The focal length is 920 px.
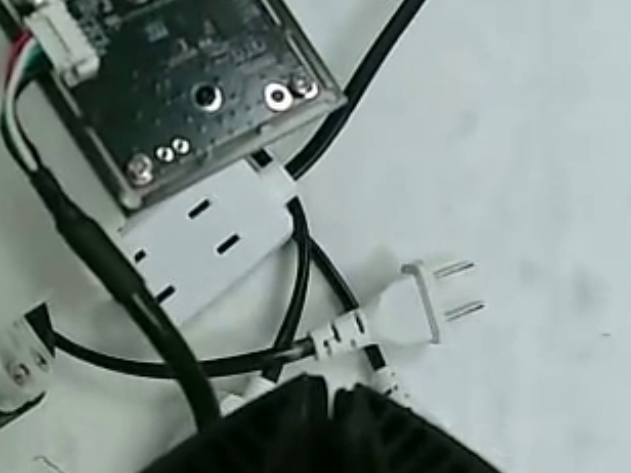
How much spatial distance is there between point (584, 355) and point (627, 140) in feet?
0.224

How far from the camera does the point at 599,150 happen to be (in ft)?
0.910

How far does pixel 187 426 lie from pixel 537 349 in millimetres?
102

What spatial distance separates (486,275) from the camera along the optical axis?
26.6 centimetres

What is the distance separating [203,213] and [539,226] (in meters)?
0.099

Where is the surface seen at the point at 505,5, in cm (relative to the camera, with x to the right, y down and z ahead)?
(5.9, -7.1, 28.6)

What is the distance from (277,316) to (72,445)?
6.4 centimetres

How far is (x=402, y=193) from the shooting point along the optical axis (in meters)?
0.271

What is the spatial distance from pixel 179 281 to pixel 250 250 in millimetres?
20

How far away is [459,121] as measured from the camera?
0.908 feet

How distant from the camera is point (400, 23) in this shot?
0.266 m

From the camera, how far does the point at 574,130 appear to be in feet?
0.913

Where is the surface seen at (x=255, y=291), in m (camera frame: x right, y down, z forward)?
(-0.017, 0.016, 0.262)

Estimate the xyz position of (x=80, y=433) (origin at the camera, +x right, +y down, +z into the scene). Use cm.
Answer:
(-6.3, 5.3, 25.1)

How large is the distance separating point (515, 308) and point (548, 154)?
48mm

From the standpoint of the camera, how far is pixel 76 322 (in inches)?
10.17

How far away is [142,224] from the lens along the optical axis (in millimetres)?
242

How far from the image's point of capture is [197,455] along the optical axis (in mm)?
114
